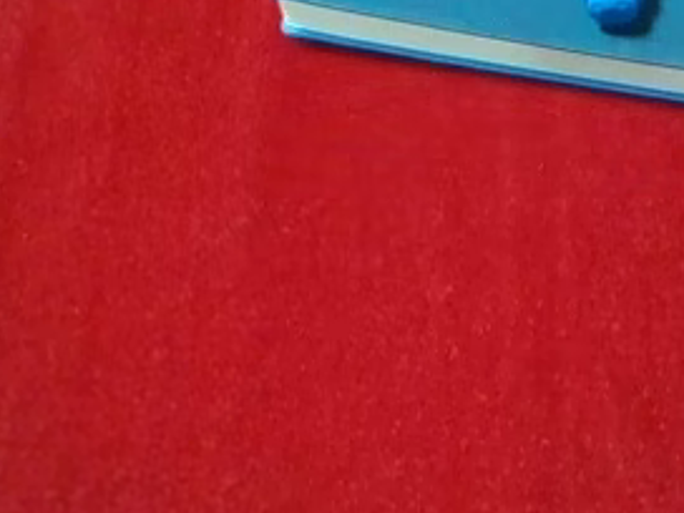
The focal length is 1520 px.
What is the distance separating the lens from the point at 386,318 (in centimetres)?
37.8

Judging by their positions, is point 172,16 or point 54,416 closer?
point 54,416

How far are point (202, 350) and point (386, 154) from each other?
0.070 metres

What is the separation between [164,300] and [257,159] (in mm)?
45

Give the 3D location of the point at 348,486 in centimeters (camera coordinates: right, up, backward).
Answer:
(0.2, -5.3, -36.0)

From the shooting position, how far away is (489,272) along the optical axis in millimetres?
380

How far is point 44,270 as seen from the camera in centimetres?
39.9

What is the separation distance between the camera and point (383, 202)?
0.393 metres

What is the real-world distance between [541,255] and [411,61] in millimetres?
69

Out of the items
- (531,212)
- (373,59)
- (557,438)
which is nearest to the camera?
(557,438)

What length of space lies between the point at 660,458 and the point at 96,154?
0.168 meters

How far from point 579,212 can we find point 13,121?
15.6cm

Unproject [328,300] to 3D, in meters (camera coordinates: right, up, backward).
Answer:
(-0.003, -0.011, -0.383)

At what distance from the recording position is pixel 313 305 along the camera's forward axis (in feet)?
1.255

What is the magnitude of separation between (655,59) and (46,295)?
166mm

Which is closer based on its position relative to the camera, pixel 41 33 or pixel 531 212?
pixel 531 212

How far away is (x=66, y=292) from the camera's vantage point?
395mm

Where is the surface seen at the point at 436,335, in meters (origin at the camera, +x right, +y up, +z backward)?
(0.023, -0.019, -0.374)

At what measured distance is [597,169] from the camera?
1.274 ft

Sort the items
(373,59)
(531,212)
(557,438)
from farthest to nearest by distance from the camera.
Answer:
(373,59)
(531,212)
(557,438)

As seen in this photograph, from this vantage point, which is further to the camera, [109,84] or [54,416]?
[109,84]

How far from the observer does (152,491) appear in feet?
1.203

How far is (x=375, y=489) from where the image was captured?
14.13 inches
